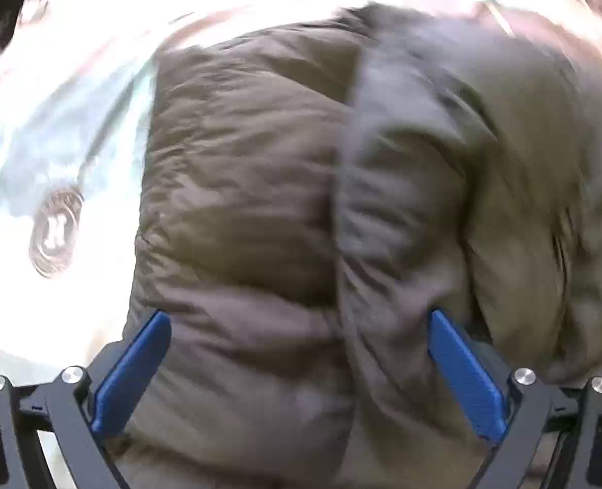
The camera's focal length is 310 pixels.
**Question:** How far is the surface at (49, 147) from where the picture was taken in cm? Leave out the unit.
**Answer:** 23.6

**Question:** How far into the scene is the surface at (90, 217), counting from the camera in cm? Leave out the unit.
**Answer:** 22.0

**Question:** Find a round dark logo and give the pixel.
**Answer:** (55, 231)

